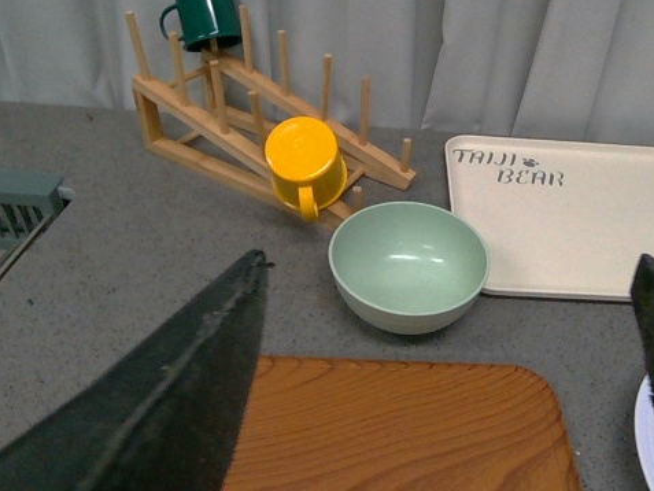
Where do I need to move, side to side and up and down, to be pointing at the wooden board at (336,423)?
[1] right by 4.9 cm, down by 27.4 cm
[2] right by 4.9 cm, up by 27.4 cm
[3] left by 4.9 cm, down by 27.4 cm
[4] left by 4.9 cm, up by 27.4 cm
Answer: [3] left by 4.9 cm, down by 27.4 cm
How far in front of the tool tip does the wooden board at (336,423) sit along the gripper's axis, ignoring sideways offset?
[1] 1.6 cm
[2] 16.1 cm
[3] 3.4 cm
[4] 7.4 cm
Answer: [2] 16.1 cm
